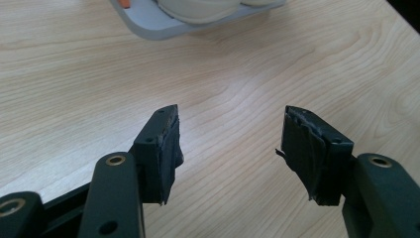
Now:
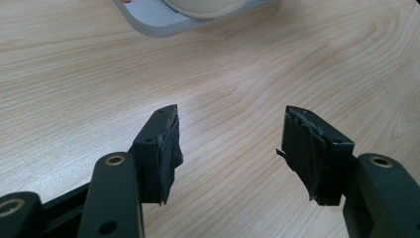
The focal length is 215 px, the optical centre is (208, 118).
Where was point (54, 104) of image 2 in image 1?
[57, 98]
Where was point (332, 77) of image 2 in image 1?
[318, 80]
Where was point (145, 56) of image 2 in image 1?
[142, 56]
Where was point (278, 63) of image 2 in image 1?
[267, 66]
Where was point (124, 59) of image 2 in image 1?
[122, 59]
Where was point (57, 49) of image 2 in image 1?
[61, 48]
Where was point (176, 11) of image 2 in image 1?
[172, 17]
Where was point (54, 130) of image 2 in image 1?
[57, 121]
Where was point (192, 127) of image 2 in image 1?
[185, 122]
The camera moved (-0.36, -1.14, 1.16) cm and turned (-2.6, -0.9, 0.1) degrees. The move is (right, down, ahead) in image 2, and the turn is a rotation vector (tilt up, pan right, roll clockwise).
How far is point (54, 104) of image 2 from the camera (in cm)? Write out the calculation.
In image 1: (57, 98)
Lens distortion: small
With the camera's turn undone = (57, 98) rotated by (2.6, 0.9, -0.1) degrees = (61, 89)
Parallax in y = 89 - 104 = -15 px
Pixels from centre = 89 - 118 = -29 px
Depth = (focal length * move down - pixels from centre * move ahead) / parallax = (215 * (-1.14) - (-29) * 1.16) / (-15) = (-245.1 - (-33.64)) / (-15) = -211.46 / (-15) = 14.1 cm
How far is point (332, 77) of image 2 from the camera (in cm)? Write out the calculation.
In image 1: (318, 80)
Lens distortion: small
With the camera's turn undone = (318, 80) rotated by (2.6, 0.9, -0.1) degrees = (323, 69)
Parallax in x = 323 - 332 = -9 px, too small to triangulate
Estimated depth ≈ 24.0 cm
